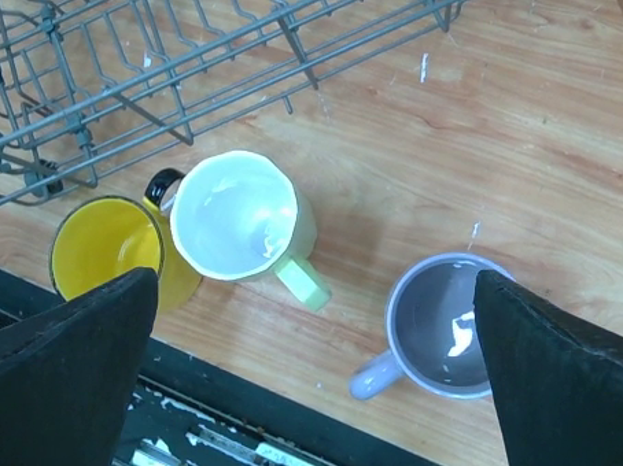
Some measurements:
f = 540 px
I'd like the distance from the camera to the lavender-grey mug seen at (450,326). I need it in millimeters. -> 408
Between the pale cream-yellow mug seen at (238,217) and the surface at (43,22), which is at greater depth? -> surface at (43,22)
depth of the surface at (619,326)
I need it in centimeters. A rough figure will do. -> 39
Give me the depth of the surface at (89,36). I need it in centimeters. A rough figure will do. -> 50
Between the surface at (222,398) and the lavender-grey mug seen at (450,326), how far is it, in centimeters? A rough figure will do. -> 20
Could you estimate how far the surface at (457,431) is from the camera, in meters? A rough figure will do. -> 0.40
